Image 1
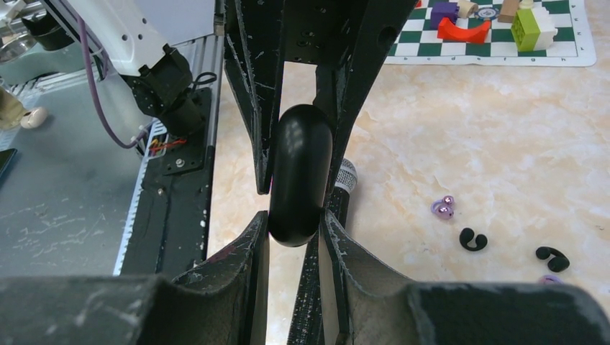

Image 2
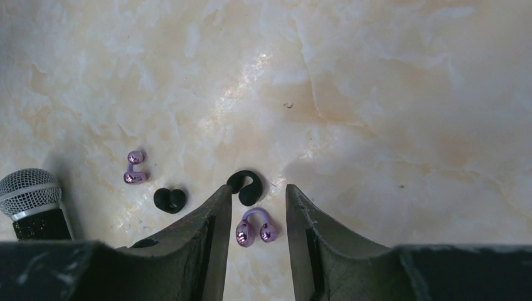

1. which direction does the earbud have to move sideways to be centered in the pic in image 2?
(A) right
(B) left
(A)
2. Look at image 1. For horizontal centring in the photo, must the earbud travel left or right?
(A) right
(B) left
(B)
